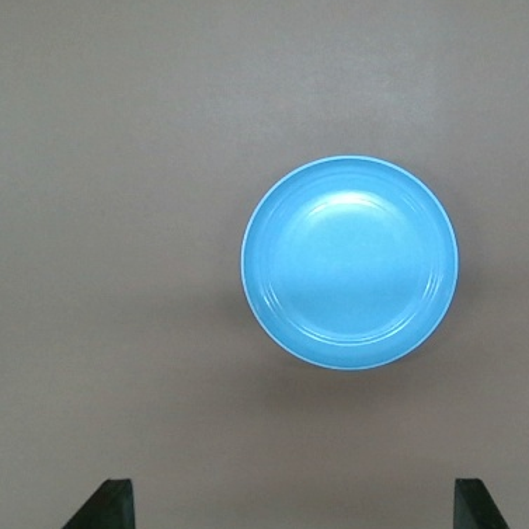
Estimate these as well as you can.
Q1. Width of the blue plate near <348, 250> please. Use meters.
A1. About 0.197 meters

Q2. What's the depth of the blue plate near <348, 250> in this frame in meters?
A2. About 0.513 meters

